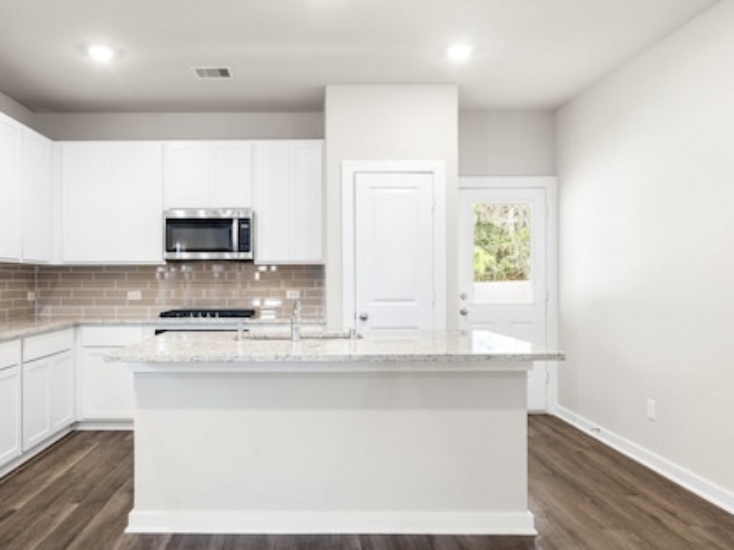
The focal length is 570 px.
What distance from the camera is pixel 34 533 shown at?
2613mm

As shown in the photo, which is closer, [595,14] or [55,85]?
[595,14]

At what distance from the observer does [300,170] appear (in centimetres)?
485

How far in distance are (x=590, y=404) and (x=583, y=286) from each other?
0.97 metres

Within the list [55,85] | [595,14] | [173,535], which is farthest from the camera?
[55,85]

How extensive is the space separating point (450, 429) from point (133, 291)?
3390 mm

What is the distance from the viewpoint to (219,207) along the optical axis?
15.7 ft

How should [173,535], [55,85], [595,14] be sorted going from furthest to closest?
[55,85], [595,14], [173,535]

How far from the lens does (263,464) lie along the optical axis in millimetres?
2758

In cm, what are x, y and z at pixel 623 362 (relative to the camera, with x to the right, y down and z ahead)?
(184, 64, 437)

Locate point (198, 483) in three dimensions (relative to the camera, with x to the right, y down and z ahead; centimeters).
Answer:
(-84, 104, 272)

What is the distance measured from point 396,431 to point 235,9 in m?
2.49

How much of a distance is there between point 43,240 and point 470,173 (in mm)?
3812

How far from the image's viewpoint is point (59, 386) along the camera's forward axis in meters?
4.14

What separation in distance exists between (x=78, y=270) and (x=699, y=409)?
4.88 meters

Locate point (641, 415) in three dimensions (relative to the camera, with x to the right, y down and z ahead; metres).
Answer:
(1.86, 0.97, 4.15)

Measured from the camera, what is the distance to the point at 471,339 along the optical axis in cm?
315

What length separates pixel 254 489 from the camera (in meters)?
2.75

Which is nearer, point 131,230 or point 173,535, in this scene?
point 173,535

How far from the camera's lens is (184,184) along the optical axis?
15.6 ft

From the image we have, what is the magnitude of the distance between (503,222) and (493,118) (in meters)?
0.97

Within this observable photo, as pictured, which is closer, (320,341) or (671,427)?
(320,341)

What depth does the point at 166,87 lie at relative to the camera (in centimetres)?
440
